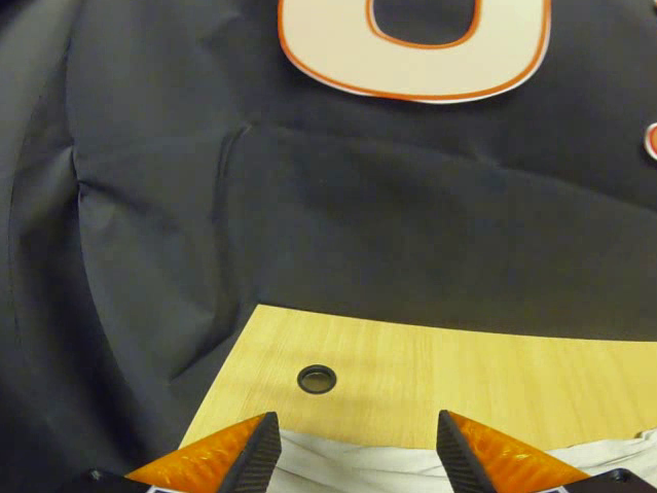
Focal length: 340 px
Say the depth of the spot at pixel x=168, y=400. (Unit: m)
about 0.474 m

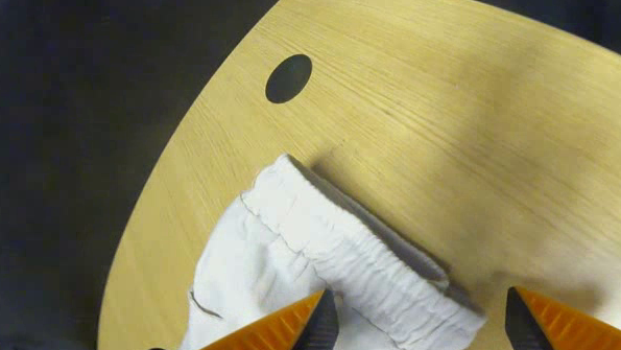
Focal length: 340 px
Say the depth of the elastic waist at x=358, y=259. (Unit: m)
about 0.169 m

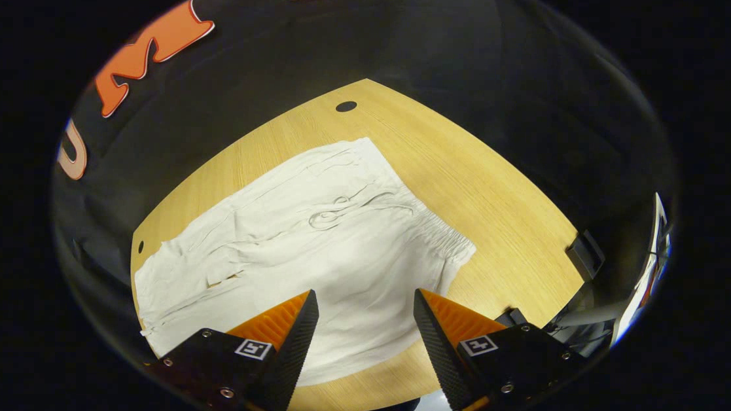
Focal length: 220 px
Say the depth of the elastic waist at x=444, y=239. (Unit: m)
about 0.240 m

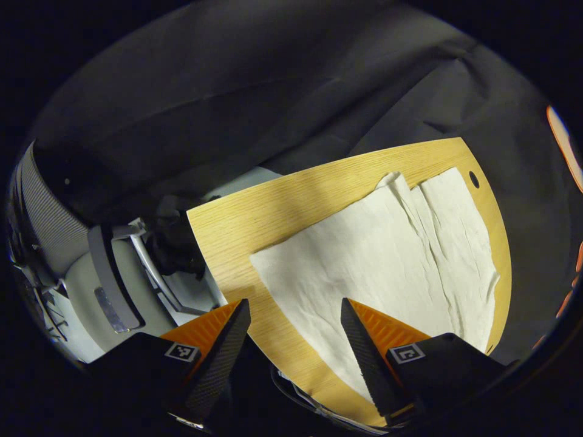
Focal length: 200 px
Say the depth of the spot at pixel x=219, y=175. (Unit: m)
about 0.708 m

